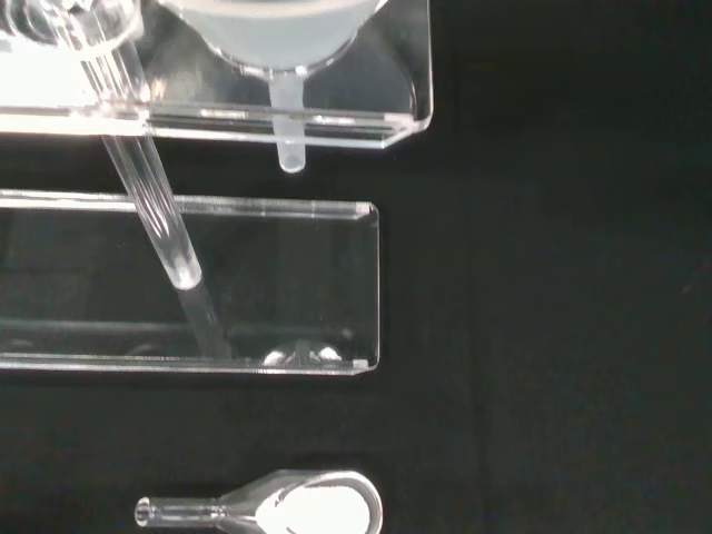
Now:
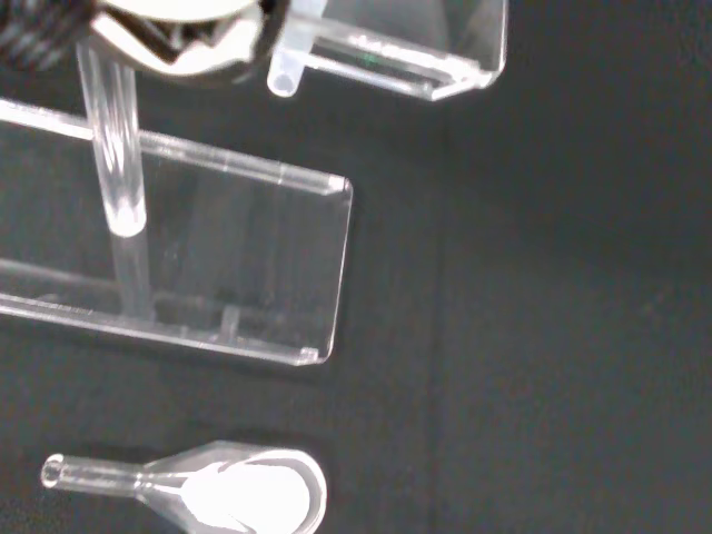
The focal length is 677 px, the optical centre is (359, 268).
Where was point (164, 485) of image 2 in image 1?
[237, 514]
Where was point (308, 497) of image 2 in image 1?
[368, 512]
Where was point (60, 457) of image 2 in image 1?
[147, 500]
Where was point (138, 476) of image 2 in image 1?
[215, 509]
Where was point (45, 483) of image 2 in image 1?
[138, 523]
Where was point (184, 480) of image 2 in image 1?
[254, 508]
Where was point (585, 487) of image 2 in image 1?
[636, 478]
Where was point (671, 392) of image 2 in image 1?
out of view
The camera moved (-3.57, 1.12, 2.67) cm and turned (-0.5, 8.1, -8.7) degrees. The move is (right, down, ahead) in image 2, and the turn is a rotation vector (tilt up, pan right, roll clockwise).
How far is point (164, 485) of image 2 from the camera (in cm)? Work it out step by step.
In image 1: (237, 514)
Lens distortion: small
With the camera's turn undone = (237, 514) rotated by (0.5, -8.1, 8.7) degrees = (98, 488)
Disparity in x = 98 - 164 = -66 px
Pixels from centre = 98 - 359 = -261 px
Depth = (focal length * move right - pixels from centre * move ahead) / disparity = (677 * (-3.57) - (-261) * 2.67) / (-66) = (-2416.89 - (-696.87)) / (-66) = -1720.02 / (-66) = 26.1 cm
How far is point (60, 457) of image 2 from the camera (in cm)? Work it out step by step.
In image 1: (147, 500)
Lens distortion: small
With the camera's turn undone = (147, 500) rotated by (0.5, -8.1, 8.7) degrees = (2, 463)
Disparity in x = 2 - 60 = -58 px
Pixels from centre = 2 - 359 = -357 px
Depth = (focal length * move right - pixels from centre * move ahead) / disparity = (677 * (-3.57) - (-357) * 2.67) / (-58) = (-2416.89 - (-953.19)) / (-58) = -1463.7 / (-58) = 25.2 cm
